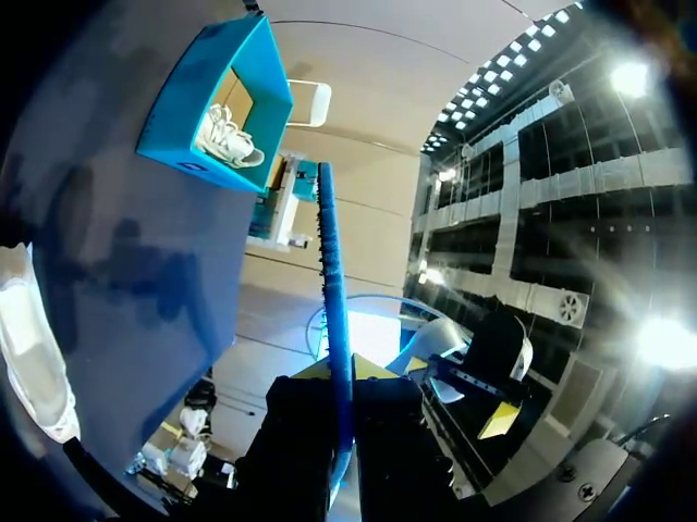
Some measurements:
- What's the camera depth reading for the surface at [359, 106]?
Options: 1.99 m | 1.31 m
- 1.99 m
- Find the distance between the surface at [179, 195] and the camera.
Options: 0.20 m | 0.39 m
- 0.39 m
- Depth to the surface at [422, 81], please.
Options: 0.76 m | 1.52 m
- 1.52 m
